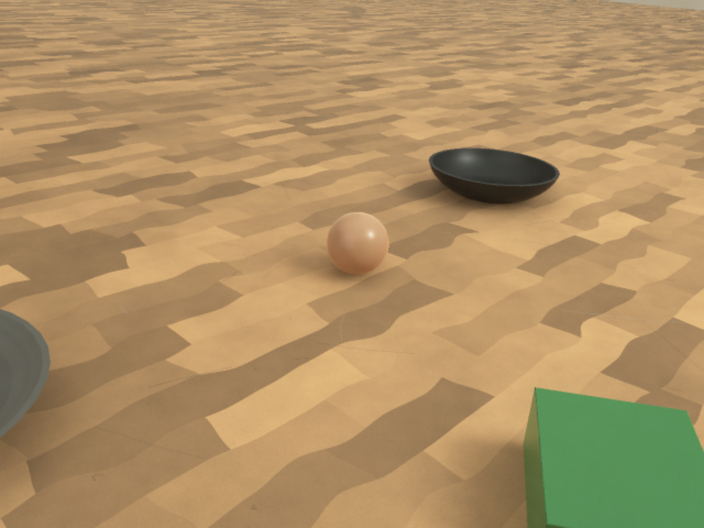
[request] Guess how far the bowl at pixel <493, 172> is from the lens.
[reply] 24.9 inches
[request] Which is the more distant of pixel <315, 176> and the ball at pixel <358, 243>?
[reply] Pixel <315, 176>
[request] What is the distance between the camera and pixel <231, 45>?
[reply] 53.7 inches
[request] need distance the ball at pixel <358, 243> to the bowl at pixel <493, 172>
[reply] 10.4 inches
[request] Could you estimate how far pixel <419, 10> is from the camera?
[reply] 96.4 inches
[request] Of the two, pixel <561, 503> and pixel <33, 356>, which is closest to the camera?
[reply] Pixel <561, 503>
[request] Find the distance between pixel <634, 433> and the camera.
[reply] 10.1 inches
